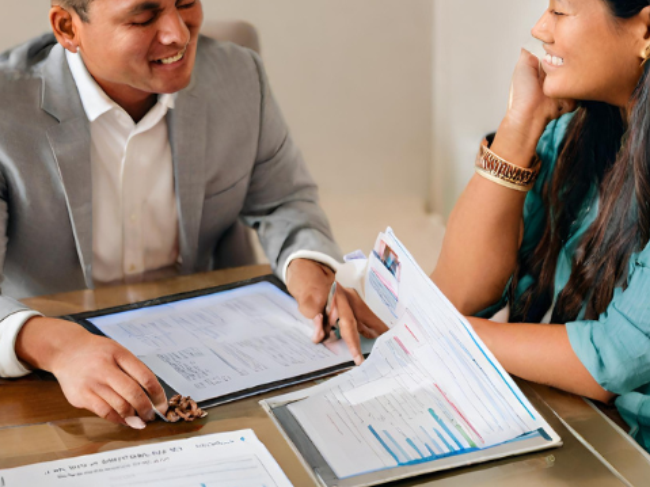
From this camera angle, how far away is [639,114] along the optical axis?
1062mm

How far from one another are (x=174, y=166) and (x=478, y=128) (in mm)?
1892

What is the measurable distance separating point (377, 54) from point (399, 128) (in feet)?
1.04

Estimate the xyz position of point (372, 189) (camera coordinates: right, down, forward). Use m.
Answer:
(0.19, -0.22, 3.41)

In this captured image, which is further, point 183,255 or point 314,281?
point 183,255

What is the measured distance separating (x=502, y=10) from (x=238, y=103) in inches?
63.7

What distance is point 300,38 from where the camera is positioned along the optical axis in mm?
3098

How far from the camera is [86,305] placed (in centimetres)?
131

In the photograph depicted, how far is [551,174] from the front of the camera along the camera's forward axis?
1.29 m

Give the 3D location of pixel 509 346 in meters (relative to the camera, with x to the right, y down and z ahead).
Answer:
(0.23, 0.13, 1.05)

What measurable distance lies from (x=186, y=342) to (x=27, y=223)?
444mm

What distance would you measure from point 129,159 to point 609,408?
90 centimetres

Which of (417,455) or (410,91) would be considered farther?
(410,91)

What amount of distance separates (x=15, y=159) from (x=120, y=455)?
663 mm

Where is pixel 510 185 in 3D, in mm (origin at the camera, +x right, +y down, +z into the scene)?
(277, -87, 1257)

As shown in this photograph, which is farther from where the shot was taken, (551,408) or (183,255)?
(183,255)

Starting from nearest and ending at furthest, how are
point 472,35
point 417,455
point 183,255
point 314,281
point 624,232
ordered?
point 417,455 < point 624,232 < point 314,281 < point 183,255 < point 472,35

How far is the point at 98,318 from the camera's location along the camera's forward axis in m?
1.24

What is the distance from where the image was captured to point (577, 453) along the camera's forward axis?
35.6 inches

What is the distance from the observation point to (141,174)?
152 cm

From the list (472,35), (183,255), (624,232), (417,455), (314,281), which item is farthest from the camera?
(472,35)

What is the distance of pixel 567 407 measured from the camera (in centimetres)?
101

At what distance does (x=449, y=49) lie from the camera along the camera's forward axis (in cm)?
326
